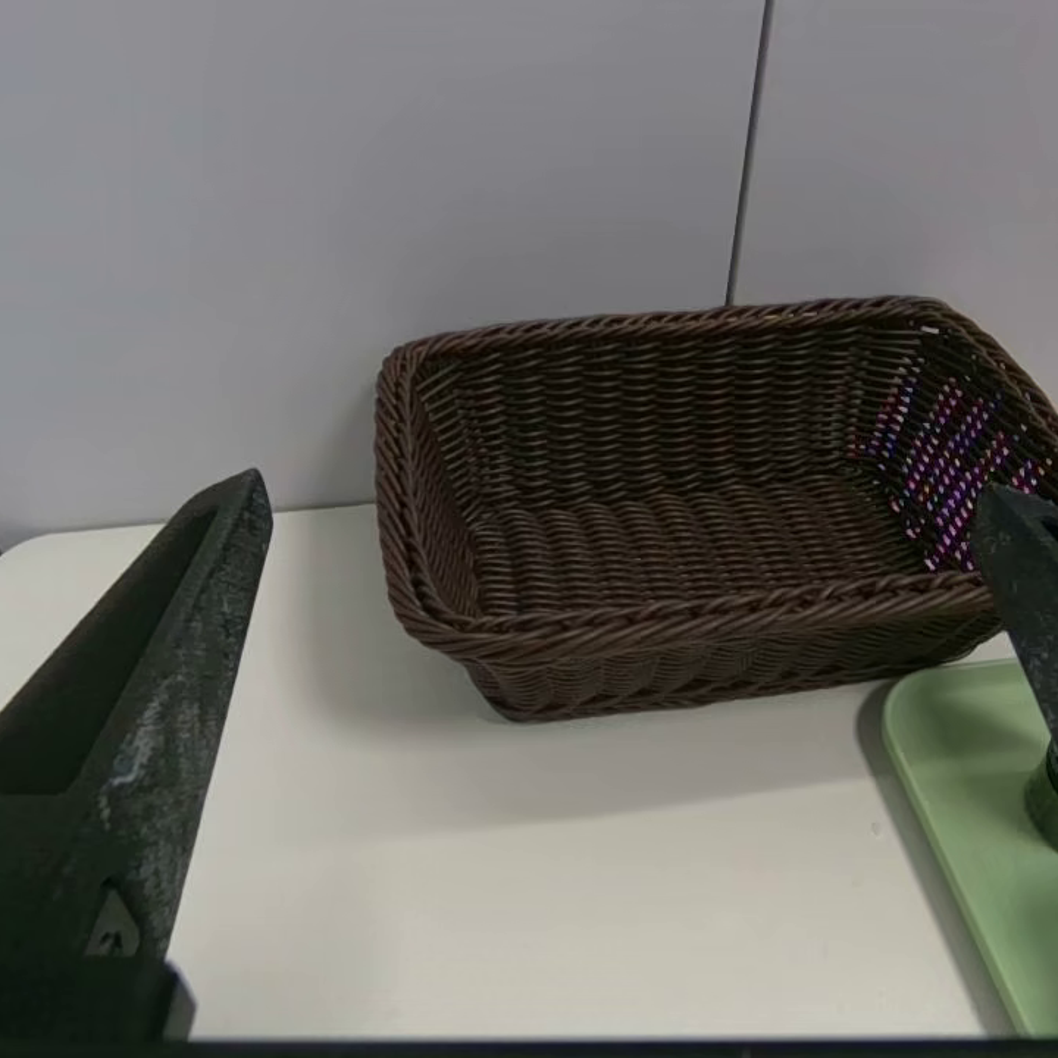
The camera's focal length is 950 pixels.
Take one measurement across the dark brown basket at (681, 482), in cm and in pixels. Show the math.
True size ≈ 19.1 cm
Edges: (736, 307), (774, 693)
Size in the image = √((774 - 736)² + (693 - 307)²) = 388 px
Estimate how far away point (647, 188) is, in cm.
43.1
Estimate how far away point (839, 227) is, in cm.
45.6
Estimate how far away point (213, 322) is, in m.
0.45
